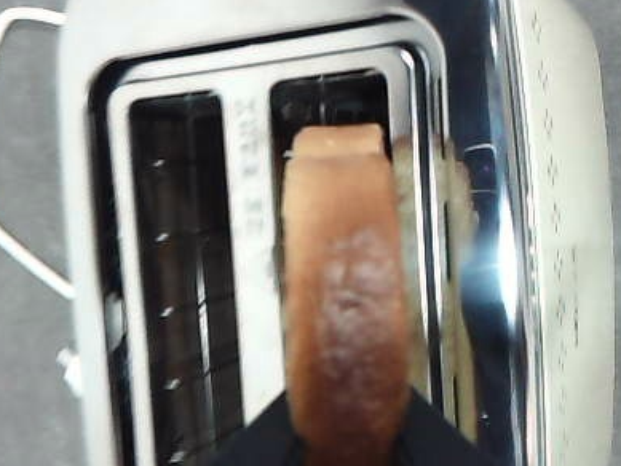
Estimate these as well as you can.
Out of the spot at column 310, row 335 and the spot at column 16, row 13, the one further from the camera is the spot at column 16, row 13.
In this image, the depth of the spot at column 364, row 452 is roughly 9.6 cm.
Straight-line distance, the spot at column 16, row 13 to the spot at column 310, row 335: 48.0 cm.
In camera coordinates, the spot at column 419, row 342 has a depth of 18.8 cm.
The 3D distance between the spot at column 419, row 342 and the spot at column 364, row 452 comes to 9.4 cm.
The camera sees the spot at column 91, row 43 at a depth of 23.4 cm.
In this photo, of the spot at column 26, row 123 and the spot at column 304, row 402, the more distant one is the spot at column 26, row 123.
